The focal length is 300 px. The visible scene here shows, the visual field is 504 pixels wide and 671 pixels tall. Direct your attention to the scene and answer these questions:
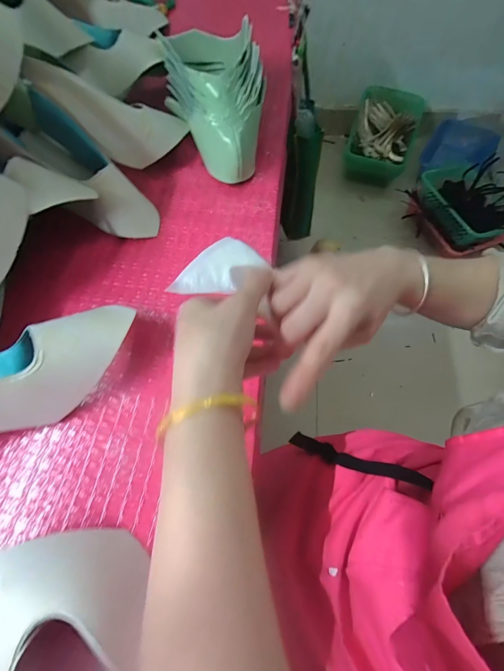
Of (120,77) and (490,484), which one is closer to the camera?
(490,484)

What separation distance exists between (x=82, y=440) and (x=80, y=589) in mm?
128

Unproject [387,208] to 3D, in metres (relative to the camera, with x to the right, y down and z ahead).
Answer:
(0.668, -0.631, 1.505)

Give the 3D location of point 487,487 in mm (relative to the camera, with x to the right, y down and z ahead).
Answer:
(163, 106, 212)

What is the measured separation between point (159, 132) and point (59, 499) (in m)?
0.476

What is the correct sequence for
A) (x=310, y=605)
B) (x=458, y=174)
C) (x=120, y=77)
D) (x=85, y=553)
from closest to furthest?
(x=85, y=553)
(x=310, y=605)
(x=120, y=77)
(x=458, y=174)

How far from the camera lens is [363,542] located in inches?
12.65

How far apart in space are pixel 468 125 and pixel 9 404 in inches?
84.36

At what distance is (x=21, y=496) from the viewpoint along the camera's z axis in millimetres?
297

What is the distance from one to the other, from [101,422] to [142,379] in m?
0.059

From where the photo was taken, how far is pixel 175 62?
43.7cm

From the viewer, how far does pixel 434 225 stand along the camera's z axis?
123.9cm

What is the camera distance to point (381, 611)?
28.8 cm

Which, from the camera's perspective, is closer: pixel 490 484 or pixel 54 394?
pixel 490 484

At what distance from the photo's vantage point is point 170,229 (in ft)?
1.390

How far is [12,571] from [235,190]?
1.553 ft

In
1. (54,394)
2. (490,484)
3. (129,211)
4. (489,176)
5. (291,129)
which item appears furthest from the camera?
(489,176)

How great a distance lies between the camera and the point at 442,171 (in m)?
1.297

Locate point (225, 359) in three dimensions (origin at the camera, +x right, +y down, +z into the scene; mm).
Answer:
(-14, 12, 155)

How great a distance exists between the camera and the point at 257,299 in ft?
0.646

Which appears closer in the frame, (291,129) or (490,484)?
(490,484)

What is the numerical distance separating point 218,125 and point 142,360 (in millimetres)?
328

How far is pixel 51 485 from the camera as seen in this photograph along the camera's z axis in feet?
0.982
